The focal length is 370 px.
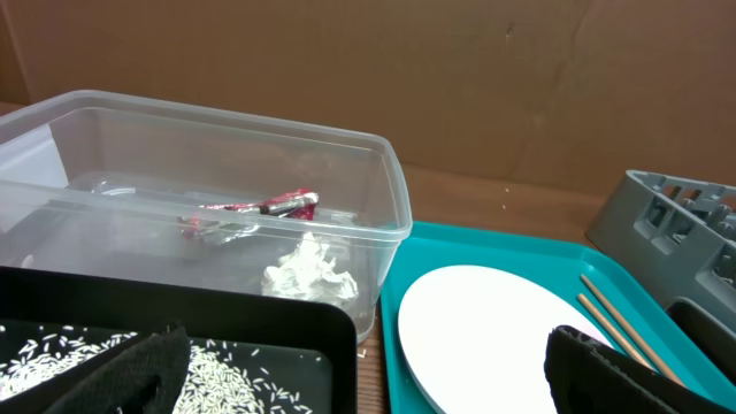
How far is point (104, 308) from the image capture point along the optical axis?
258mm

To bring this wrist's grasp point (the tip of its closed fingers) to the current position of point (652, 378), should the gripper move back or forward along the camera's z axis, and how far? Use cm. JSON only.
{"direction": "back", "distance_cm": 3.0}

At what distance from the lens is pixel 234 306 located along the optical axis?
26.2 cm

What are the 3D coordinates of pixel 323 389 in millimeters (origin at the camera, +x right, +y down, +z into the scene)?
(-31, 126, 258)

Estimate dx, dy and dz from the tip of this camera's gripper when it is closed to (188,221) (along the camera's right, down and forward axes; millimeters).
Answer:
(-114, -25, 141)

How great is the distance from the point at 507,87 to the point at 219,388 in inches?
21.47

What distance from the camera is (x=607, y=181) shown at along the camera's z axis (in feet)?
2.174

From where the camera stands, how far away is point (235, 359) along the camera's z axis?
0.262 meters

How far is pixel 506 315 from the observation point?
1.082ft

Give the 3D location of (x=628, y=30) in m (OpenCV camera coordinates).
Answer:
(0.376, -0.257, 0.536)

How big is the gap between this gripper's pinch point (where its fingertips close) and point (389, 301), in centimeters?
25.5

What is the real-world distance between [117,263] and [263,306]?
4.09 inches

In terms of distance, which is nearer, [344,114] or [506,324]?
[506,324]

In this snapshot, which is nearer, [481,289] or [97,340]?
[97,340]

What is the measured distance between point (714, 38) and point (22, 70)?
1.022m

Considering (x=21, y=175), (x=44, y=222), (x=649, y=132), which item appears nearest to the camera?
(x=44, y=222)

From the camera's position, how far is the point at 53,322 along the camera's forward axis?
25.8cm

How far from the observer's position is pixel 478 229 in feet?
1.478

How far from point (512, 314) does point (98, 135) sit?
0.437 metres

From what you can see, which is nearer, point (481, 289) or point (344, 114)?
point (481, 289)

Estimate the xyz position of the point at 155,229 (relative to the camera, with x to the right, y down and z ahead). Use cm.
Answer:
(-13.9, 1.4, 24.2)

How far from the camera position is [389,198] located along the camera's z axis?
31.6 centimetres

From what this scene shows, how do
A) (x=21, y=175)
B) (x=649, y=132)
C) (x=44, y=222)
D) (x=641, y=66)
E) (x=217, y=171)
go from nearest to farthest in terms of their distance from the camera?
(x=44, y=222) → (x=21, y=175) → (x=217, y=171) → (x=641, y=66) → (x=649, y=132)

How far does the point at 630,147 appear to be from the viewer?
0.631 m

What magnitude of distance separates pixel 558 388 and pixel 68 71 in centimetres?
71.7

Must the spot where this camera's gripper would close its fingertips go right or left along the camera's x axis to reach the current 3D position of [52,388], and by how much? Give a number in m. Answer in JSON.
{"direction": "left", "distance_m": 0.050}

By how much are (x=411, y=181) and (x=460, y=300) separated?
275mm
